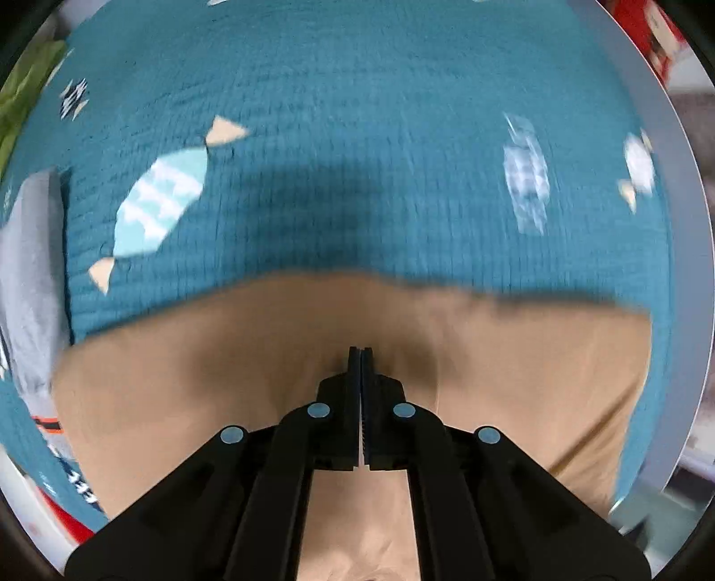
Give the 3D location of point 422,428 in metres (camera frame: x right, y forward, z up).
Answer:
(0.017, 0.066, -0.038)

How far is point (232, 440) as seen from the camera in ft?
0.200

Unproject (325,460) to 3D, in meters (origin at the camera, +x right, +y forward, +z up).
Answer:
(-0.009, 0.064, -0.047)

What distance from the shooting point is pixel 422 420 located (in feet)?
0.230

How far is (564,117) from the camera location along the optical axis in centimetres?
19.2

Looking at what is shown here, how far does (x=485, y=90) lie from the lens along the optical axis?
0.644ft

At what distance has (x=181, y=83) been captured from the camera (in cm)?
17.5

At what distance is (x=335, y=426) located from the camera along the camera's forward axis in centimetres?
7.4

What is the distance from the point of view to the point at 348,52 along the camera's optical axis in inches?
7.29

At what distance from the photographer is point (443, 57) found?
0.192 meters

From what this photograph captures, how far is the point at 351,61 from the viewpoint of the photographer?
18.6 centimetres

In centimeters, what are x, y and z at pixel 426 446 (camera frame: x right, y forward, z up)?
(1.7, 6.0, -4.0)
